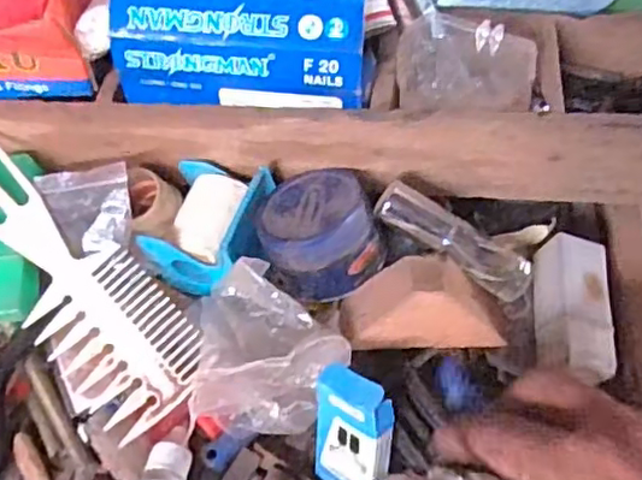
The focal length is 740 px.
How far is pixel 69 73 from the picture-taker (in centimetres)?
39.3

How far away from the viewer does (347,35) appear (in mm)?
355

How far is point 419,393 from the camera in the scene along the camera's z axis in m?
0.371

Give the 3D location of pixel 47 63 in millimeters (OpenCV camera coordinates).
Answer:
(-146, -95, 392)

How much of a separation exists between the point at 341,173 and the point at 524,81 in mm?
110

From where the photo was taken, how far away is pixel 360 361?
1.317ft

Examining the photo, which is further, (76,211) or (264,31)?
(76,211)

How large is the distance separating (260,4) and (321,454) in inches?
8.63

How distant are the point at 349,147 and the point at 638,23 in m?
0.191

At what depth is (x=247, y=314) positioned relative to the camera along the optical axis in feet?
1.258

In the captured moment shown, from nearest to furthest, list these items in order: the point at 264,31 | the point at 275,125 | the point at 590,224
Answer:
1. the point at 264,31
2. the point at 275,125
3. the point at 590,224

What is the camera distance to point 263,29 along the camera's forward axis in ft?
1.163

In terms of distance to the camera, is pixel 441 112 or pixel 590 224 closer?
pixel 441 112

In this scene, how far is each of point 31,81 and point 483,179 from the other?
254 mm

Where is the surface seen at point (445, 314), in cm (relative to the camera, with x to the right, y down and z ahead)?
(6.0, 3.6, 35.8)

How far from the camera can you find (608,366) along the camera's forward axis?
14.20 inches

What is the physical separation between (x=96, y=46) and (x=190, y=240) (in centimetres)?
11.1

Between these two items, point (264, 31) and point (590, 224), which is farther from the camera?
point (590, 224)

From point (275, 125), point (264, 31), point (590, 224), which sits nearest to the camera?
point (264, 31)

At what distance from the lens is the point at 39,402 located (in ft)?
1.320

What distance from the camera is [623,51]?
17.10 inches

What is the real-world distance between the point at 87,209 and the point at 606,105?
0.980ft

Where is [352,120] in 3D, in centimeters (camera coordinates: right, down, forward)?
(1.6, -6.3, 38.3)
